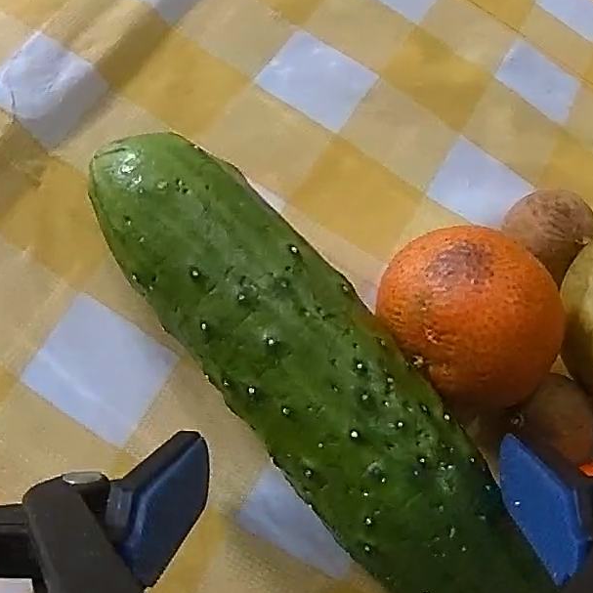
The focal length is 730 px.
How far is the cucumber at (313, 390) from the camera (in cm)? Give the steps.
True size ≈ 3.5 cm
Edge pixels: (257, 436), (385, 333)
Size in the image = √((385 − 257)² + (436 − 333)²) = 164 px
Distance from the camera = focal length × true size / size in the image = 730 × 3.5 / 164 = 15.6 cm
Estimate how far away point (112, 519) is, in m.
0.097
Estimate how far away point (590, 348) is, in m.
0.173
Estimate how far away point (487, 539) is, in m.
0.146
